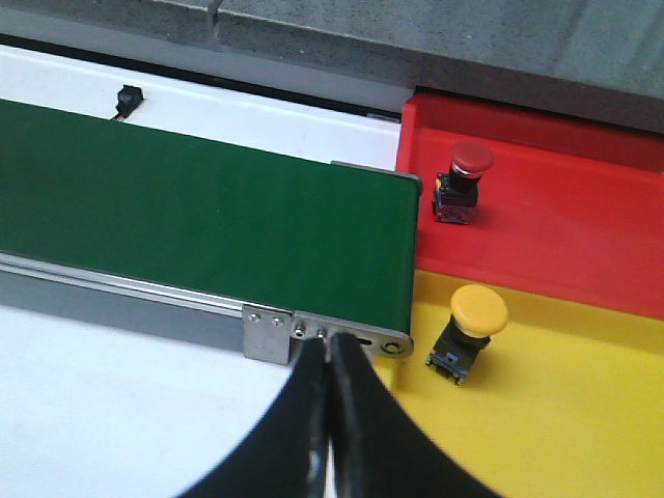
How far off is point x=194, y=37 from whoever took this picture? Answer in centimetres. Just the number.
55.5

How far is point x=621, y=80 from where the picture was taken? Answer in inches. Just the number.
20.5

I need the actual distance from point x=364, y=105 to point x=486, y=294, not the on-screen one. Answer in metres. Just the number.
0.322

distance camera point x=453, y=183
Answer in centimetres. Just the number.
46.1

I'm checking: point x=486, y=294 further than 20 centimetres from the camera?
yep

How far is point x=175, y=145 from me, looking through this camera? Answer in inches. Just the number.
16.6

